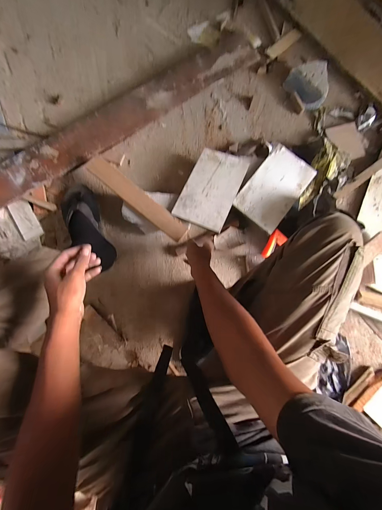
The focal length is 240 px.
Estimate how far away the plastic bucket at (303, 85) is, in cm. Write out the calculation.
Opposite edges: (309, 61), (309, 111)
Physical size: about 17.1 cm
Apparent size = 111 - 61 = 50 px
Depth = focal length * physical size / apparent size = 240 * 17.1 / 50 = 82.1 cm
